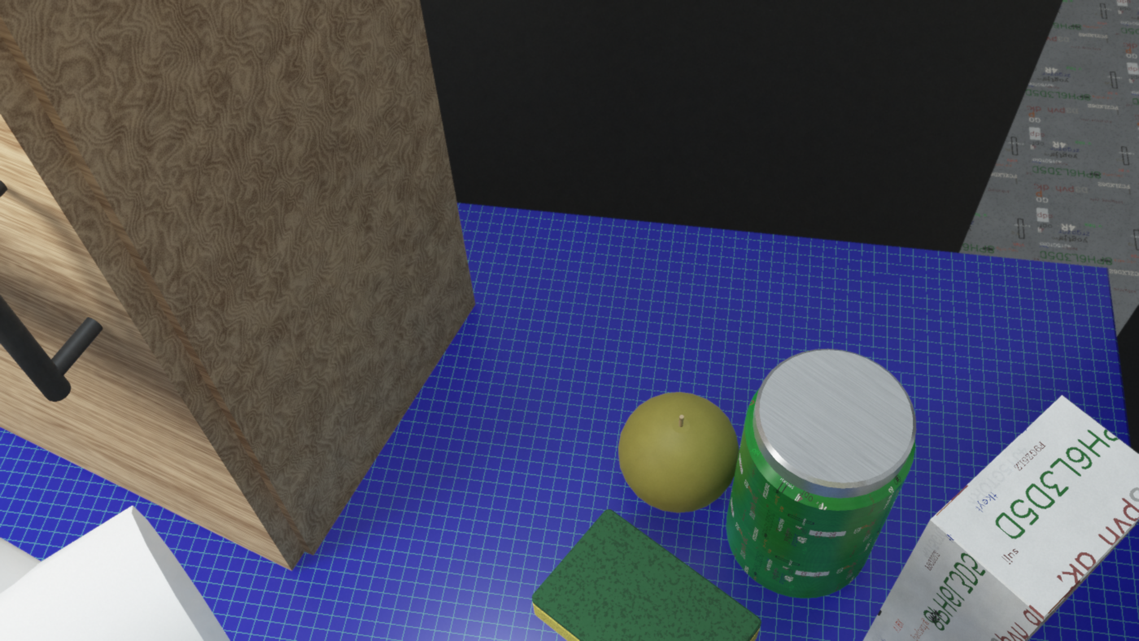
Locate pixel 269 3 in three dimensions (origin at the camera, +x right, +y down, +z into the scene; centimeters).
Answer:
(-12.1, -12.8, 45.7)

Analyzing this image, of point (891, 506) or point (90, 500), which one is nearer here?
point (891, 506)

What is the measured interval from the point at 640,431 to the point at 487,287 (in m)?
0.189

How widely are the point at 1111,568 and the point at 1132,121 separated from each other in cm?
168.7

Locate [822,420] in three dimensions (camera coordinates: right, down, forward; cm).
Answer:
(12.5, 4.9, 56.2)

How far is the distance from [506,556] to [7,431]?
0.344 metres

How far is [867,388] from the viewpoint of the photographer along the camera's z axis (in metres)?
0.571

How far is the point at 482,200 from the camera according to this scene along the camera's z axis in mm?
1371

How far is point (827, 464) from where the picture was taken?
21.60 inches

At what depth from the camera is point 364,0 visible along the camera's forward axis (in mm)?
521

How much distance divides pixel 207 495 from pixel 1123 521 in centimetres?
46.3

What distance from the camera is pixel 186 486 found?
0.637m

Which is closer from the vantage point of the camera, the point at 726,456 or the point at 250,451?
the point at 250,451

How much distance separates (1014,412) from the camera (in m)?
0.727

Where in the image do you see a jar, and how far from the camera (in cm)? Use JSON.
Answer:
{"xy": [818, 471], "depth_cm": 54.7}

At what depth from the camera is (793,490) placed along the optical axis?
560mm

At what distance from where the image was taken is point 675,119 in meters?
1.205

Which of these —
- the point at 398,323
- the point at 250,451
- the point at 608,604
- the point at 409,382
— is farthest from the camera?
the point at 409,382
